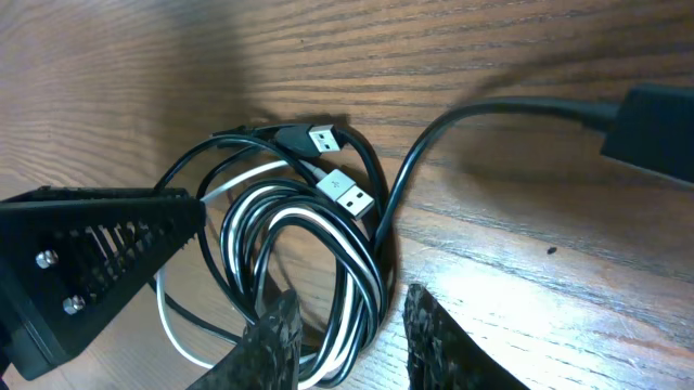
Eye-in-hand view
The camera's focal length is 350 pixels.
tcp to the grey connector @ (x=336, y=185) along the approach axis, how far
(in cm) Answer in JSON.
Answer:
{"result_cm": 7.4}
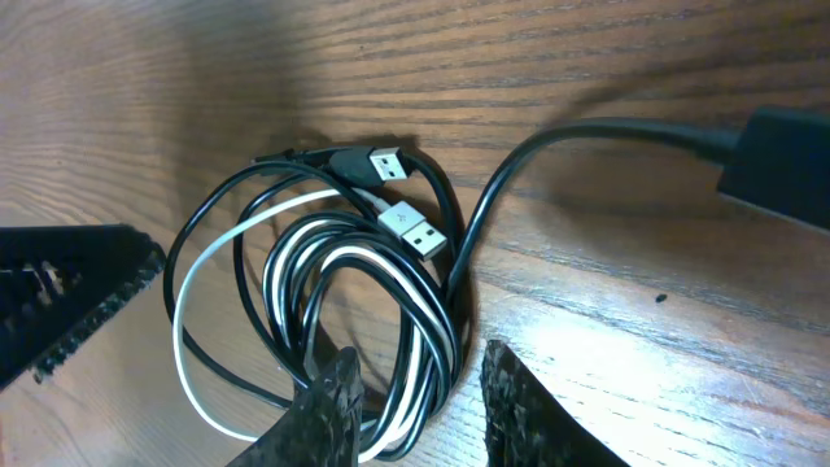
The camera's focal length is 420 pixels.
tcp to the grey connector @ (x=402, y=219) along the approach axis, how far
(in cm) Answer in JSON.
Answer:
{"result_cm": 7.3}
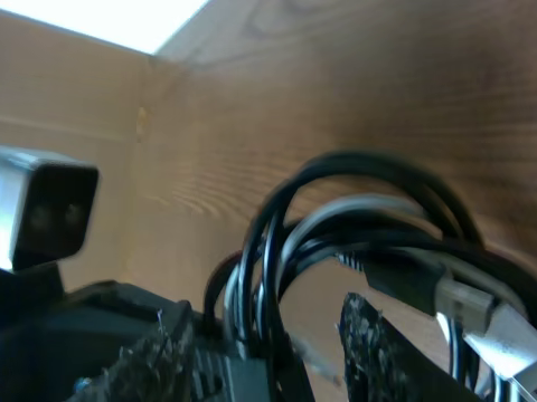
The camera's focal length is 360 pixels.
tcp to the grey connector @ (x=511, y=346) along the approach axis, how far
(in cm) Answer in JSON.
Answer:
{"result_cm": 2.0}
